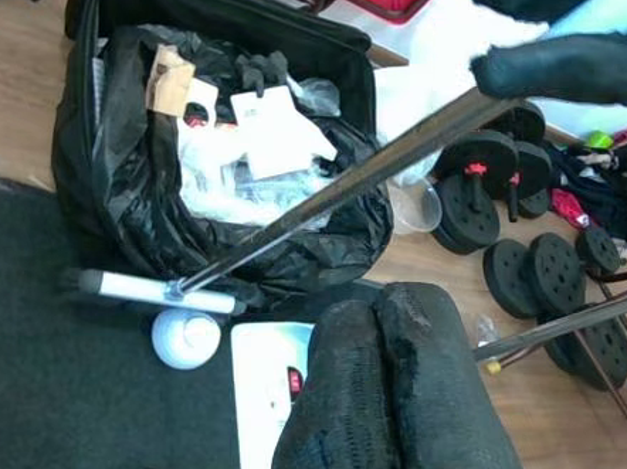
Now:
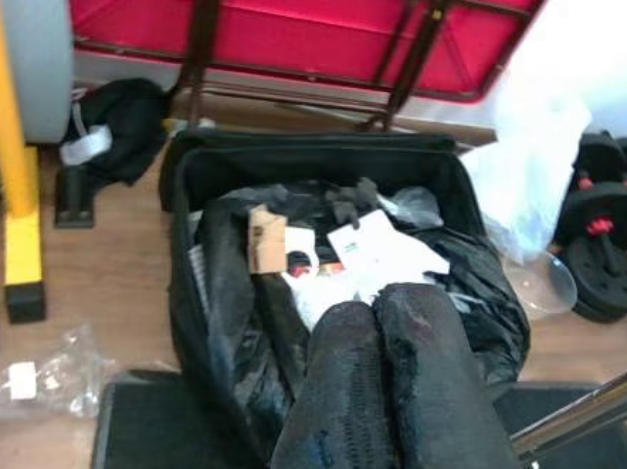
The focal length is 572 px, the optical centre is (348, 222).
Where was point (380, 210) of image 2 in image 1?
[286, 87]
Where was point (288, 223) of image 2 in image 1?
[195, 73]
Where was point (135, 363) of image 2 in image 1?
[7, 172]
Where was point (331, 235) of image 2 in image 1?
[233, 98]
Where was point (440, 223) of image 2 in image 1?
[337, 114]
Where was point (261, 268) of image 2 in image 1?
[158, 106]
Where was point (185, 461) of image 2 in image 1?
[42, 272]
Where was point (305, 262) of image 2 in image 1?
[203, 116]
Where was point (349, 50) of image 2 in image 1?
out of view
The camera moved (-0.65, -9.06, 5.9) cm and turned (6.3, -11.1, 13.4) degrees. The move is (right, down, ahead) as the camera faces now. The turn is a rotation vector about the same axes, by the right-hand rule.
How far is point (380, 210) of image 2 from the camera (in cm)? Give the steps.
Match in image 1: (286, 87)
Lens distortion: small
Without the rotation = (286, 87) rotated by (-6.3, 11.1, -13.4) degrees = (375, 157)
Shift in y = 157 - 210 = -53 px
Pixels from centre = 157 - 222 = -65 px
Depth = (focal length * move down - pixels from centre * move ahead) / shift = (572 * (-9.06) - (-65) * 5.9) / (-53) = (-5182.32 - (-383.5)) / (-53) = -4798.82 / (-53) = 90.5 cm
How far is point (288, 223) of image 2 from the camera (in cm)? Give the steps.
Match in image 1: (195, 73)
Lens distortion: small
Without the rotation = (195, 73) rotated by (-6.3, 11.1, -13.4) degrees = (289, 167)
Shift in y = 167 - 223 = -56 px
Pixels from centre = 167 - 222 = -55 px
Depth = (focal length * move down - pixels from centre * move ahead) / shift = (572 * (-9.06) - (-55) * 5.9) / (-56) = (-5182.32 - (-324.5)) / (-56) = -4857.82 / (-56) = 86.7 cm
